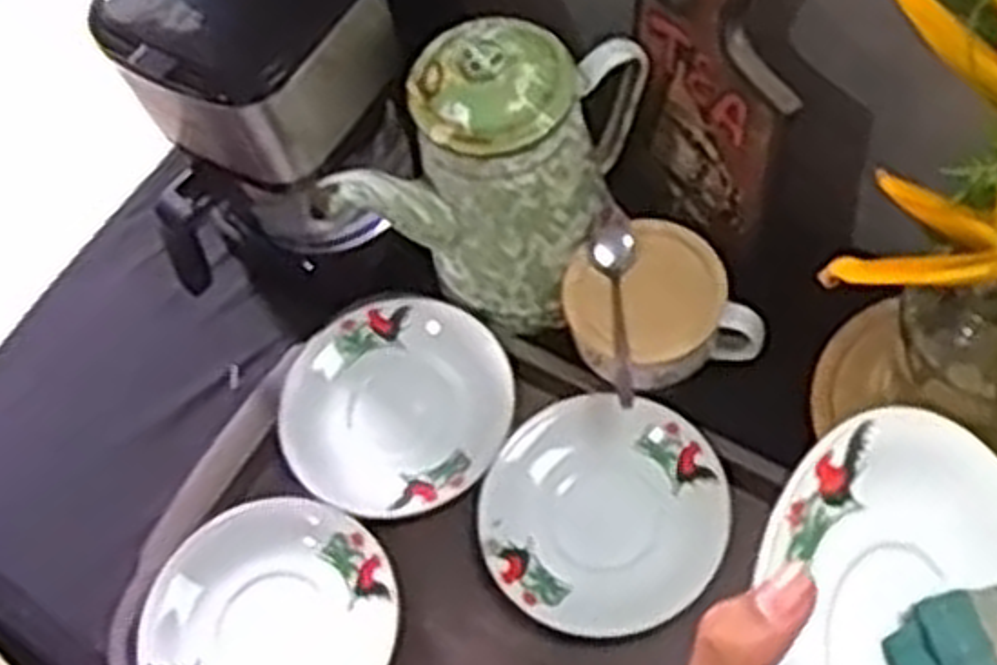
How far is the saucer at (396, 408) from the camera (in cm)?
81.9
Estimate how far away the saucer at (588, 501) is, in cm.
78.0
